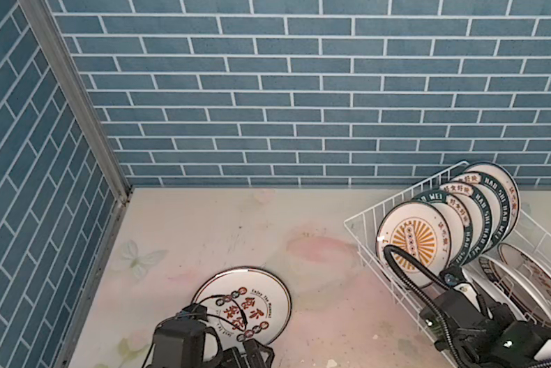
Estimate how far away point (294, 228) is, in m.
1.163
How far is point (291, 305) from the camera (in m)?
1.004
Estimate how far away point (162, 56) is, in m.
1.006
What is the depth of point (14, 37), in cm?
88.6
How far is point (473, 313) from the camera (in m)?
0.652
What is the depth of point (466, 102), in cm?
108.6
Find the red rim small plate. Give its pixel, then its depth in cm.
(512, 188), 102.9 cm
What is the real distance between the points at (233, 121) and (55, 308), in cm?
52.1
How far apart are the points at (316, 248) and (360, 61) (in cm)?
39.9
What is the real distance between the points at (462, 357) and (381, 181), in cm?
70.2
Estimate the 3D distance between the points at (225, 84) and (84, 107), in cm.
29.8
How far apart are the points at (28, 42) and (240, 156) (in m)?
0.455
